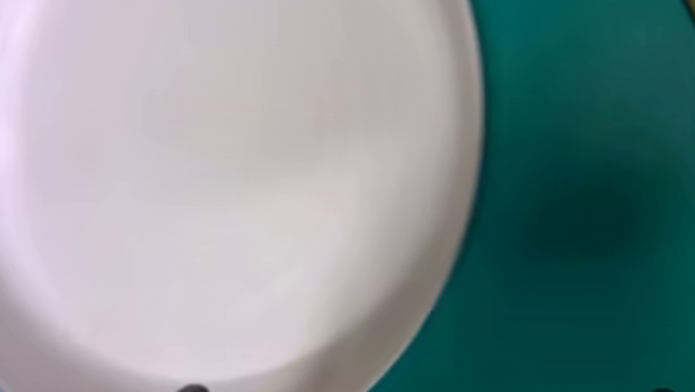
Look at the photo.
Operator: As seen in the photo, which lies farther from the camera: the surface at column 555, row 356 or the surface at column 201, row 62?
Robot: surface at column 201, row 62
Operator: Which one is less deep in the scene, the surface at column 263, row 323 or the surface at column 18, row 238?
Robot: surface at column 263, row 323
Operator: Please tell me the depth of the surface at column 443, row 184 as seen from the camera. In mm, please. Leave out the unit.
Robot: 157
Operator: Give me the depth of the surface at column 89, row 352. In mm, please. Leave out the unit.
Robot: 203
